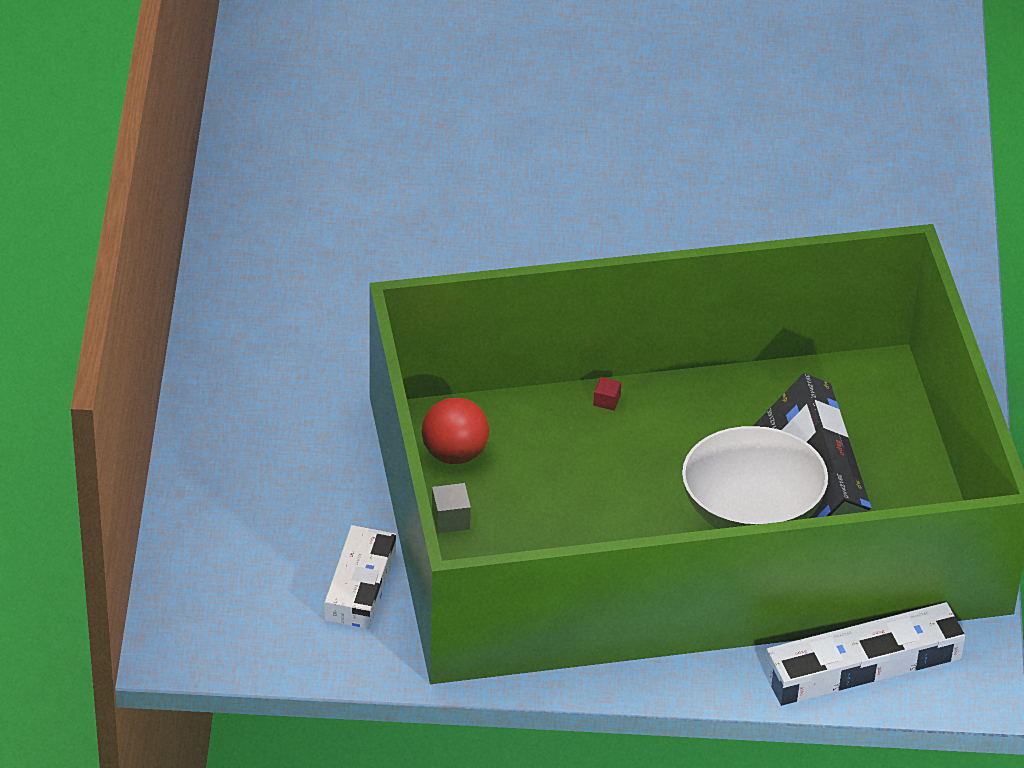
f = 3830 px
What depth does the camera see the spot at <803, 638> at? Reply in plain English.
Somewhere near 3.85 metres.
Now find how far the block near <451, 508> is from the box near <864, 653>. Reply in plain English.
0.45 metres or so.
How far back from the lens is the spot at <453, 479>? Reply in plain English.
Approximately 3.99 metres.
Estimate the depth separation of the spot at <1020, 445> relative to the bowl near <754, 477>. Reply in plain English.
About 1.36 metres.
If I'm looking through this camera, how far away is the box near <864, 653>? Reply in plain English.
3.79 metres.
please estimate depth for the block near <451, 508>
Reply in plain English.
Close to 3.91 metres.
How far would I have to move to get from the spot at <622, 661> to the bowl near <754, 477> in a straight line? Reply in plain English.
About 0.25 metres, straight-line.
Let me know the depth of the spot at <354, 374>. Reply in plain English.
4.09 metres, roughly.
